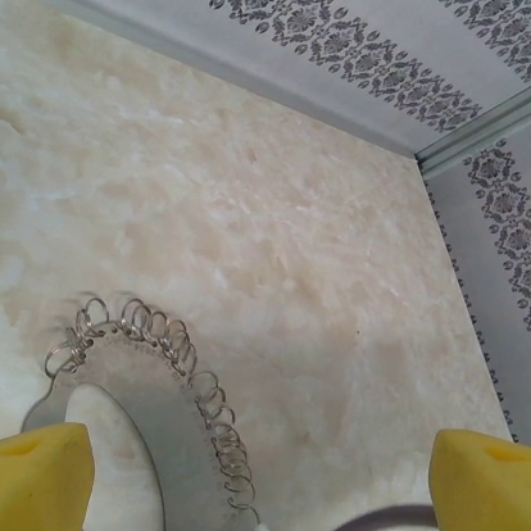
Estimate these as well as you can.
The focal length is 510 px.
sideways move needed to align with the slotted silvery plate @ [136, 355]? Reply in plain English.
Probably 3.1 inches left.
How far to go forward till I'm level with the slotted silvery plate? Reply in plain English.
Looks like 7.6 inches.
